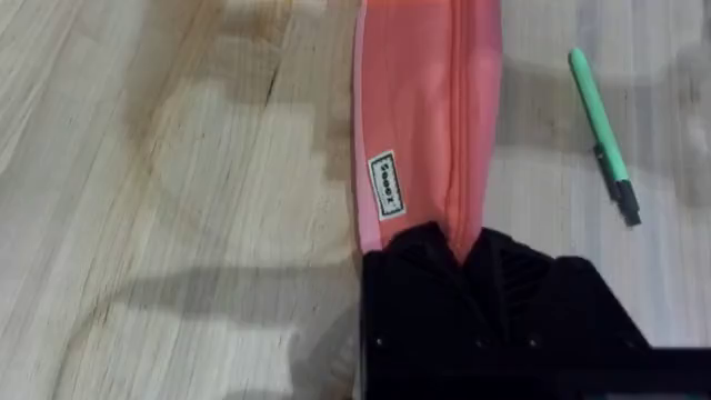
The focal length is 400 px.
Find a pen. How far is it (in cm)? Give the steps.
Pixel: (613, 167)
Endpoints: (571, 51), (633, 224)
Apparent span = √((633 − 571)² + (224 − 51)²) = 184 px
Actual span ≈ 14.3 cm
Distance = focal length × actual span ÷ apparent span = 400 × 14.3 ÷ 184 = 31.1 cm
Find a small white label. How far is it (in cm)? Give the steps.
Pixel: (383, 176)
Endpoints: (380, 154), (393, 216)
Apparent span = √((393 − 380)² + (216 − 154)²) = 63 px
Actual span ≈ 3.6 cm
Distance = focal length × actual span ÷ apparent span = 400 × 3.6 ÷ 63 = 22.9 cm
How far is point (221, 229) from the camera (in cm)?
25.0
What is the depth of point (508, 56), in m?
0.319
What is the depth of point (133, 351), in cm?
22.5
